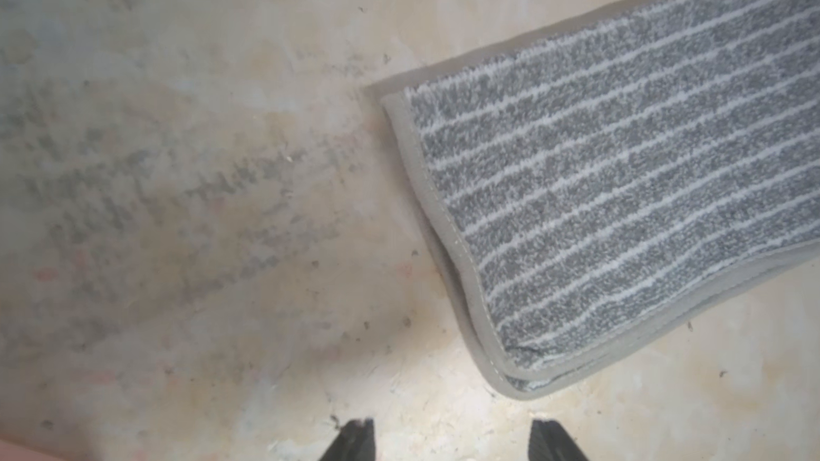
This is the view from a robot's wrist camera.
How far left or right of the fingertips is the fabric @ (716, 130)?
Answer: About 127 millimetres to the right, I think.
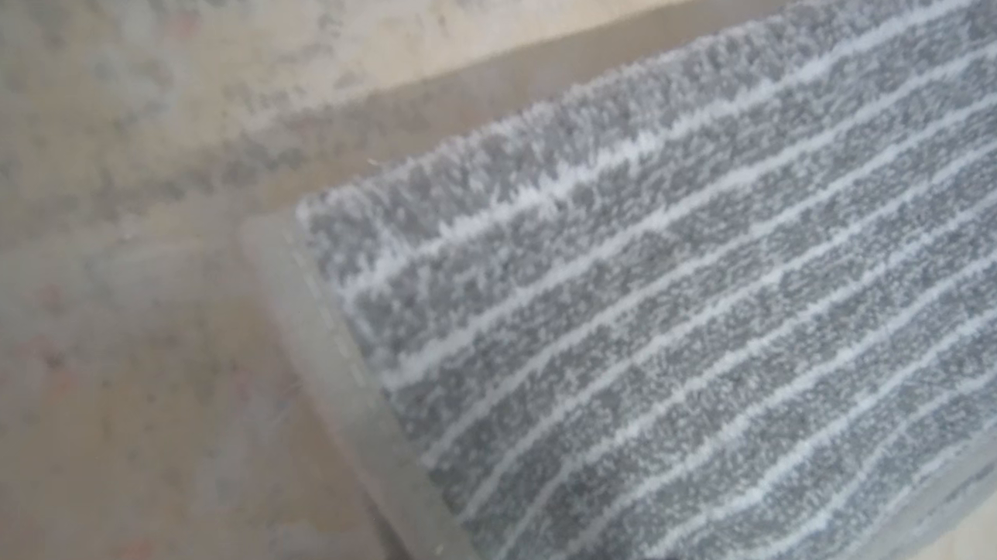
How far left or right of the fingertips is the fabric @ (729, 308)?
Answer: About 42 millimetres to the right, I think.
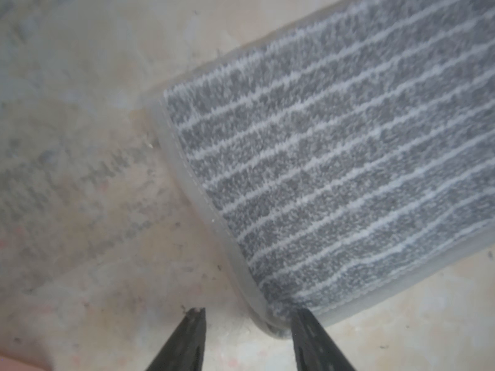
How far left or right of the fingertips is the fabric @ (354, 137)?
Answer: About 53 millimetres to the right, I think.
